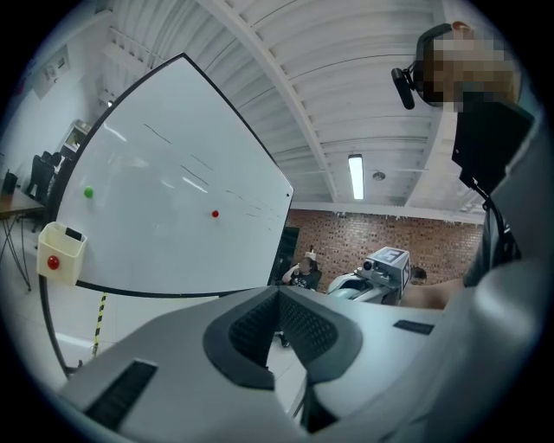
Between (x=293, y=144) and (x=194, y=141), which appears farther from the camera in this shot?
(x=293, y=144)

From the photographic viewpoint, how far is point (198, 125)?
48.3 cm

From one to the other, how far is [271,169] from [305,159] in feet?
7.406

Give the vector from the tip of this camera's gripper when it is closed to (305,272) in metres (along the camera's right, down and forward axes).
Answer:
(0.480, 0.928, 2.169)

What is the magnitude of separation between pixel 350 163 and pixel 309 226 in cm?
253.2

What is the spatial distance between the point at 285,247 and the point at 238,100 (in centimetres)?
325.3

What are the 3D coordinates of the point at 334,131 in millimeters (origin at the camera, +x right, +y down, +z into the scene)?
(994, -1564, 1963)

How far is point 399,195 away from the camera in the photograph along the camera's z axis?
9.600 ft

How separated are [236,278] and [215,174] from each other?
2.202 feet

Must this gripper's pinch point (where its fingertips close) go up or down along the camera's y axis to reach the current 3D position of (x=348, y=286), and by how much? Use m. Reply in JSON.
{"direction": "down", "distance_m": 0.090}

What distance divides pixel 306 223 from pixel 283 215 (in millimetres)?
3099

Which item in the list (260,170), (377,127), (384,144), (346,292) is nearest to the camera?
(346,292)

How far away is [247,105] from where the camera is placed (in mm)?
1834

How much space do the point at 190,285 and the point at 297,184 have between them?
4.021 meters

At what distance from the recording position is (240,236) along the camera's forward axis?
0.828 m

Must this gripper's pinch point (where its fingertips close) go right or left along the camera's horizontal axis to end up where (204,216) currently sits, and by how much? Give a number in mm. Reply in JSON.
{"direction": "left", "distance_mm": 375}

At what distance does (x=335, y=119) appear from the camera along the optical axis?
172.8 centimetres

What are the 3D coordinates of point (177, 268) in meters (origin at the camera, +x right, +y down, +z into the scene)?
(-0.462, 0.225, 0.493)

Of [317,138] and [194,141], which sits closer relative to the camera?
[194,141]

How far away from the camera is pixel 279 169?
112.8 centimetres

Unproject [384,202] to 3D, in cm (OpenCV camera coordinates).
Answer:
(312.4, -52.3, 321.4)

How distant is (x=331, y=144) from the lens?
2.245 metres

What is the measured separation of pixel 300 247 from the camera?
13.323 feet

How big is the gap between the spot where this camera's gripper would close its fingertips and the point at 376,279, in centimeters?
21.9

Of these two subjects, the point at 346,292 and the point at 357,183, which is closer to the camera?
the point at 346,292

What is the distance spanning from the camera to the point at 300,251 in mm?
4010

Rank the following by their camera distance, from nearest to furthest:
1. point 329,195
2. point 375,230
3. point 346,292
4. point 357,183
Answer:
point 346,292
point 357,183
point 375,230
point 329,195
